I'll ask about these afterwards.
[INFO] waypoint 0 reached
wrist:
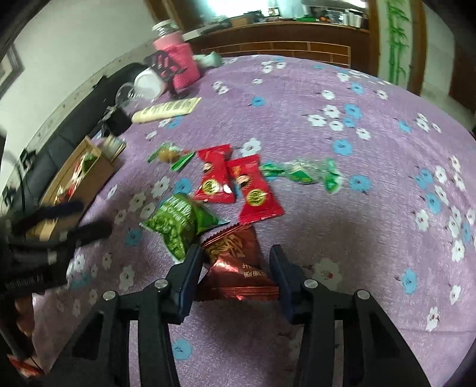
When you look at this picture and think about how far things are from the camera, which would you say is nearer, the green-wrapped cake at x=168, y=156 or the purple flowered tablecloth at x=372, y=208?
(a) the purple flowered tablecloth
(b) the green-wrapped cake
a

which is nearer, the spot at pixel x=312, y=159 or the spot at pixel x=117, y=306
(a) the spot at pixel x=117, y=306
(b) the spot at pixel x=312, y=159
a

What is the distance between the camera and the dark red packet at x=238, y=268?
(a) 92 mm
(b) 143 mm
a

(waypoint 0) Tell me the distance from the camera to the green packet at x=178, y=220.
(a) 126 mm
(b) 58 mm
a

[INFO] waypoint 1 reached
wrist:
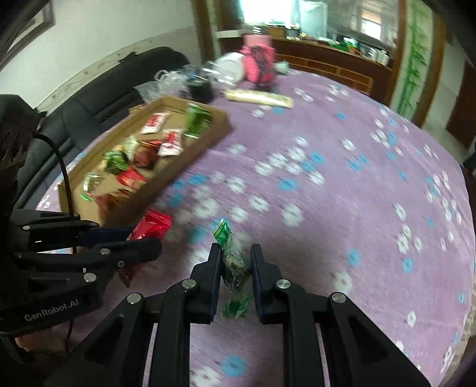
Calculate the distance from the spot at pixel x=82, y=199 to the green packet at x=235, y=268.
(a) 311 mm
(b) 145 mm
a

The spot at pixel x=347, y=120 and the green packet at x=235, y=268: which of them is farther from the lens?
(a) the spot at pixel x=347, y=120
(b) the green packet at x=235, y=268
a

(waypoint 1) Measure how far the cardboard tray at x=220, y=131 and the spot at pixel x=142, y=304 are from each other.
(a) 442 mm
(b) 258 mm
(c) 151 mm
b

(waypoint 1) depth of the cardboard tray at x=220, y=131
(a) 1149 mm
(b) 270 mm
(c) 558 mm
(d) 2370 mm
b

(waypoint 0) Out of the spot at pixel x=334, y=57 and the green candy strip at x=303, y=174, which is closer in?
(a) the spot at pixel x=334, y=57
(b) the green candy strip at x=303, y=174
b

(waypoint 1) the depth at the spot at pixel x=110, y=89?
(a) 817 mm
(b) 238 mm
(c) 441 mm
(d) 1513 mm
a

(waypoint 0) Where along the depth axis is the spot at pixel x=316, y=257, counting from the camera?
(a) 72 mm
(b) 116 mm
b

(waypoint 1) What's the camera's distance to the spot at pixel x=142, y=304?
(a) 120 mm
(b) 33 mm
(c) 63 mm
c

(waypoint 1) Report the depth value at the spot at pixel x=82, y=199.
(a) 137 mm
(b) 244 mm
b

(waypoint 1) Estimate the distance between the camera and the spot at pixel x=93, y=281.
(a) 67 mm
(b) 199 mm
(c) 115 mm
a

